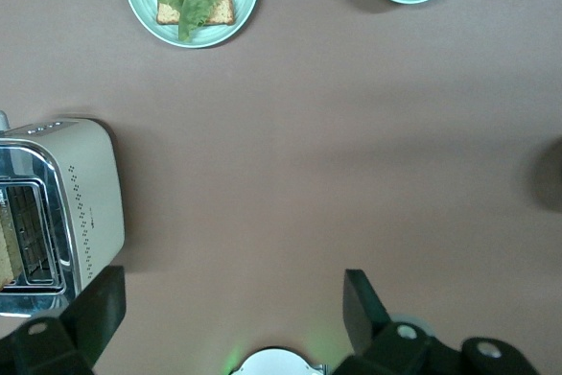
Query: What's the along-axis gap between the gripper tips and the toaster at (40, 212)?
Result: The toaster at (40, 212) is 12.1 inches ahead.
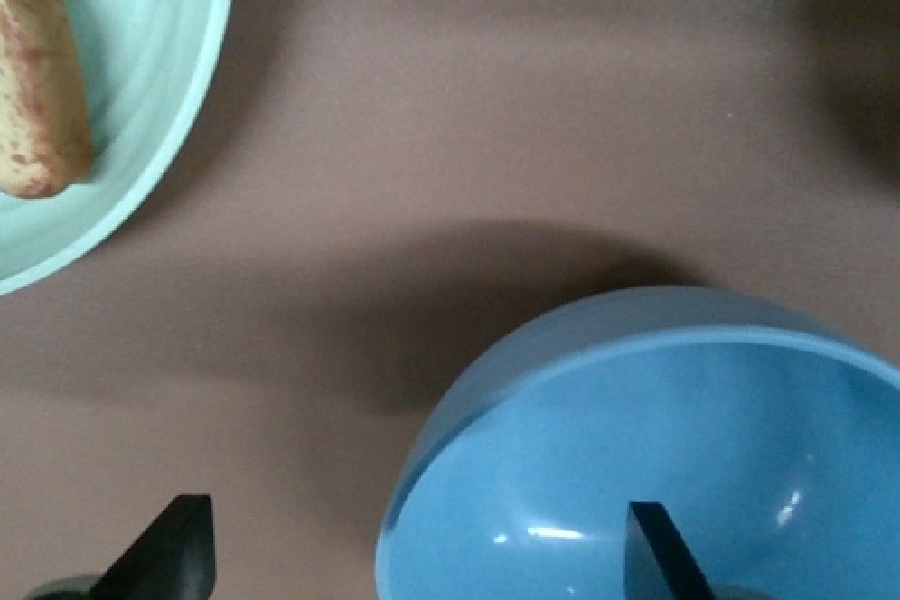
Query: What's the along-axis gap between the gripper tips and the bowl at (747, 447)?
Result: The bowl at (747, 447) is 1.4 inches ahead.
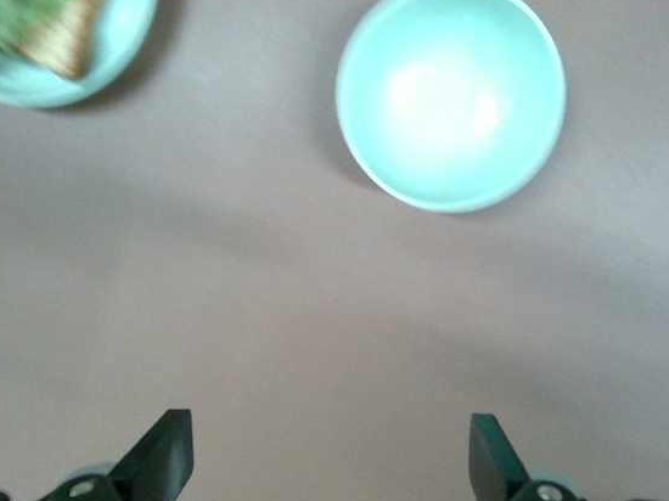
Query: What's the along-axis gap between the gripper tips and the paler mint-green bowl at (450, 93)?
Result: The paler mint-green bowl at (450, 93) is 7.0 inches ahead.
